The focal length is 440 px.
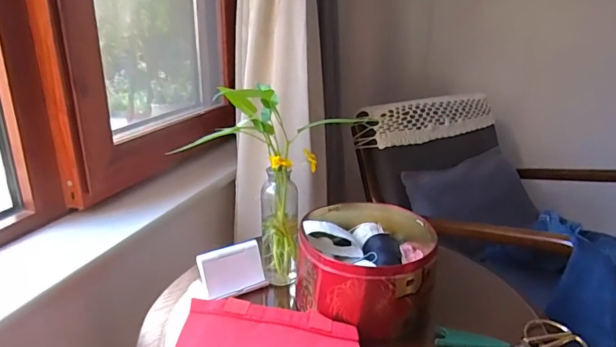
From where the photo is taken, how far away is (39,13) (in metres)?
0.693

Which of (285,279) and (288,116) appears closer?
(285,279)

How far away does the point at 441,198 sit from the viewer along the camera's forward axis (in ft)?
4.058

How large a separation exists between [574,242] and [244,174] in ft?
2.153

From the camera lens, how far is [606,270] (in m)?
0.740

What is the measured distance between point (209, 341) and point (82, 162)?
440 millimetres

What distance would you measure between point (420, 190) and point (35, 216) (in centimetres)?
87.8

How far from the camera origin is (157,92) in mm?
1398

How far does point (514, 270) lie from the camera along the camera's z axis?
1.082 metres

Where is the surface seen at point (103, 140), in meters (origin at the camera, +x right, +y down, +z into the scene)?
(-0.363, -0.058, 0.804)

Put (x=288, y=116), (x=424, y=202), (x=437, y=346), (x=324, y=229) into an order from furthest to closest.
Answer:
1. (x=424, y=202)
2. (x=288, y=116)
3. (x=324, y=229)
4. (x=437, y=346)

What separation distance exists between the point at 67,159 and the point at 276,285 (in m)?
0.409

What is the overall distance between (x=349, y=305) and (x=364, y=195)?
0.637 m

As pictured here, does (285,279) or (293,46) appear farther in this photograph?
(293,46)

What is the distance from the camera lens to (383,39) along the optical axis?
188.3 centimetres

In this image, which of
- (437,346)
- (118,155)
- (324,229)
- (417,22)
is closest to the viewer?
(437,346)

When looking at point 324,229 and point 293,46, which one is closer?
point 324,229

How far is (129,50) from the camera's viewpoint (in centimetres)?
133.6

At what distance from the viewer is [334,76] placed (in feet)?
3.480

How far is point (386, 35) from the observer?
1.876 meters

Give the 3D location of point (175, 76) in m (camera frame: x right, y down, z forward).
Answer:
(-0.409, -0.300, 1.391)

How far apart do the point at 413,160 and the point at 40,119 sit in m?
0.873

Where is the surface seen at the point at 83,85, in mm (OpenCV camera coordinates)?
(-372, -146, 754)
